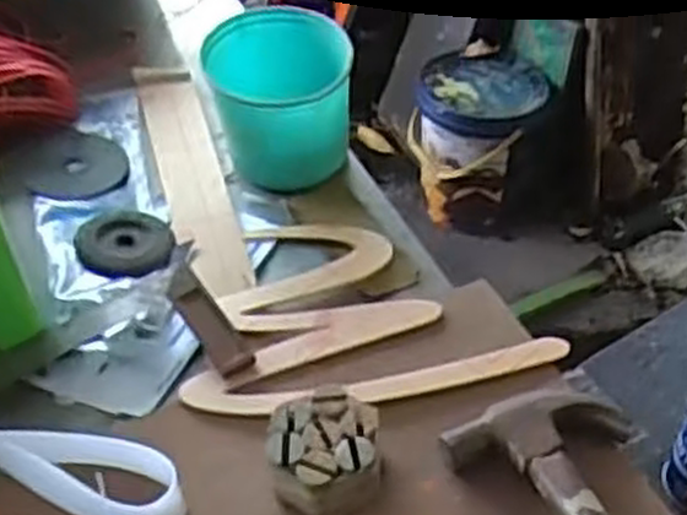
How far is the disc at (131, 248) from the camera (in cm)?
77.5
